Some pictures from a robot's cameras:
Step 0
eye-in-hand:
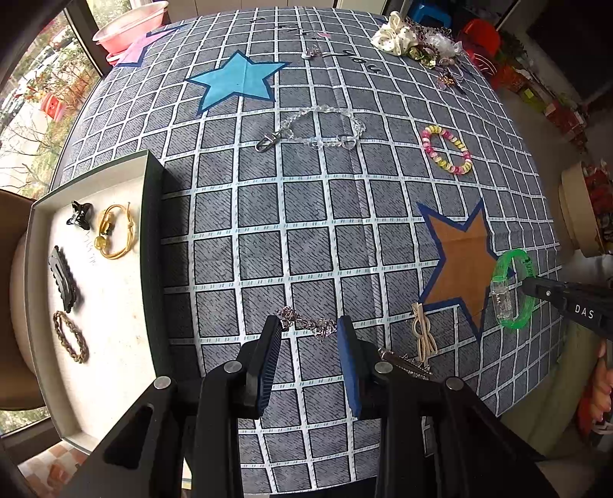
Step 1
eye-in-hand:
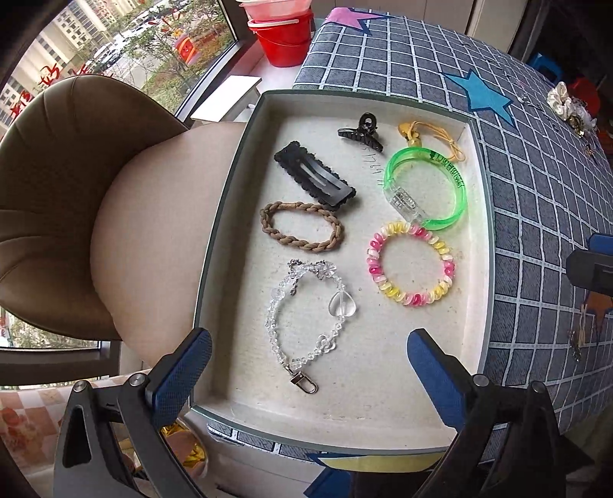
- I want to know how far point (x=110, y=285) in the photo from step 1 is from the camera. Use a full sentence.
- Point (x=110, y=285) in the photo from step 1 sits 0.357 m from the camera.
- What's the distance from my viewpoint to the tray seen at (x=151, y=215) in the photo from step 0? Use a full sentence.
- Judging by eye, the tray seen at (x=151, y=215) in the photo from step 0 is 0.163 m from the camera.
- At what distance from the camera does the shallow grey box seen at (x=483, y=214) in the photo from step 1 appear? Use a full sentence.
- The depth of the shallow grey box seen at (x=483, y=214) in the photo from step 1 is 0.152 m.
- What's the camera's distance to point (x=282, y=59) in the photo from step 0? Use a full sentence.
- The z-distance from the camera to point (x=282, y=59) in the photo from step 0 is 0.224 m.
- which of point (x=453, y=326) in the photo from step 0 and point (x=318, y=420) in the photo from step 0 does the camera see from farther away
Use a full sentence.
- Of point (x=453, y=326) in the photo from step 0 and point (x=318, y=420) in the photo from step 0, the one with the larger depth is point (x=453, y=326) in the photo from step 0.
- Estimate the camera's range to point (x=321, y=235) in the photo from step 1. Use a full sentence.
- Point (x=321, y=235) in the photo from step 1 has a depth from the camera of 0.186 m.
